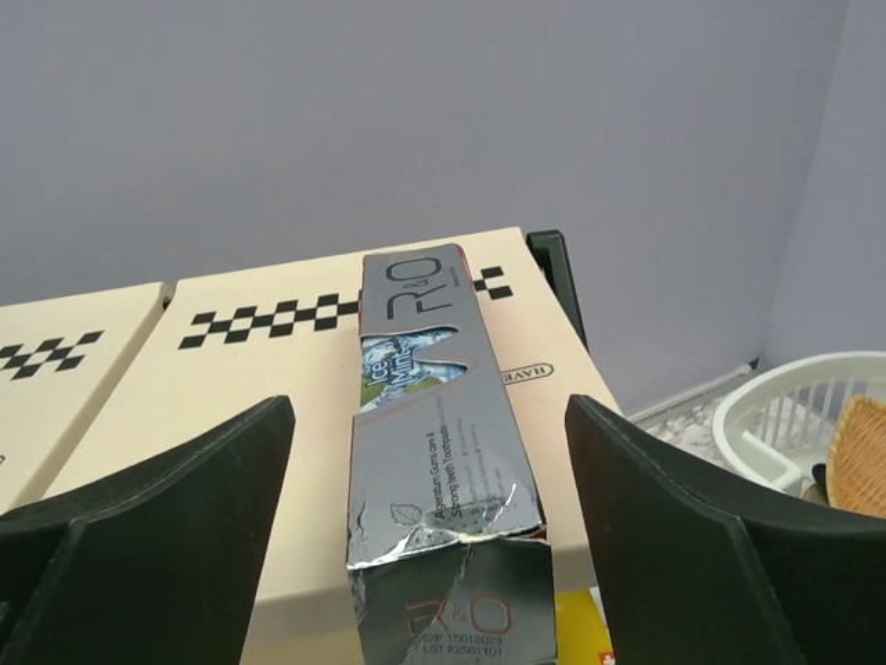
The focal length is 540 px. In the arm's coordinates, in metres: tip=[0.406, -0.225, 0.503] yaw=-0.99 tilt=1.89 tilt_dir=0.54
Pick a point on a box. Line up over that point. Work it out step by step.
Box: at (450, 568)
Spot straight below the gripper: (426, 424)
Offset right in the image: about 0.006 m
Offset up in the image: about -0.042 m
Image right, in the arm's axes = (cos(yaw), sin(yaw)) = (cos(-0.99), sin(-0.99)) = (0.549, -0.836)
Image up, in the arm's axes = (-sin(yaw), cos(yaw)) = (0.836, 0.549)
Move = offset right * image right + offset up * image up = 0.006 * (0.549, -0.836) + (-0.042) * (0.836, 0.549) = (-0.032, -0.028) m
Target = tip + move = (0.406, -0.225) + (-0.032, -0.028) = (0.374, -0.253) m
Distance to move = sqrt((-0.032)^2 + (-0.028)^2) = 0.043 m
Lined up before moving (within 0.02 m)? 0.043 >= 0.02, so no
